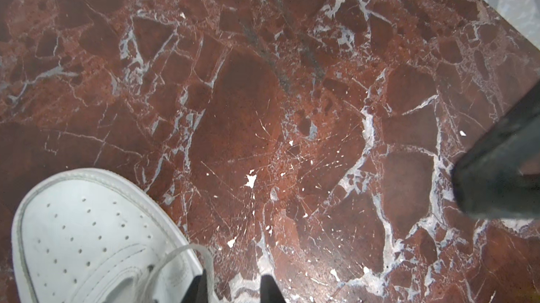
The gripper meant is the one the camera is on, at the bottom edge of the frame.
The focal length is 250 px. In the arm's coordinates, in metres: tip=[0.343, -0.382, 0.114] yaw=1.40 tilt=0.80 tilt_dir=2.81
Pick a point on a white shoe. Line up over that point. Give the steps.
White shoe: pixel (97, 260)
Where the gripper would land: (209, 265)
Error right in the picture ≈ -0.061 m
Error up in the picture ≈ 0.008 m
Picture right, in the arm's axes = (cos(yaw), sin(yaw)) = (cos(1.40), sin(1.40)) = (0.170, 0.985)
Picture up, in the arm's axes = (-sin(yaw), cos(yaw)) = (-0.985, 0.170)
Move = error right · picture right + error up · picture up = -0.061 · (0.170, 0.985) + 0.008 · (-0.985, 0.170) = (-0.018, -0.059) m
New position = tip + move = (0.343, -0.382) + (-0.018, -0.059) = (0.325, -0.441) m
Distance to move = √((-0.018)² + (-0.059)²) = 0.062 m
Lined up before the move (within 0.02 m)? 0.062 ≥ 0.02, so no
